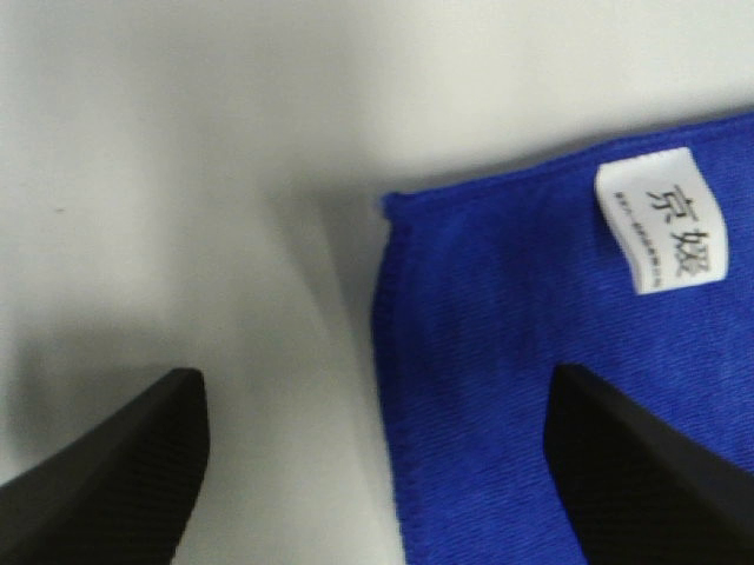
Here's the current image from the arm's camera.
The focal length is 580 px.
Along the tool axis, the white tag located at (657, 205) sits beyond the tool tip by 2.9 centimeters.
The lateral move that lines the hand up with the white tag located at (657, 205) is 6.6 centimeters to the right.
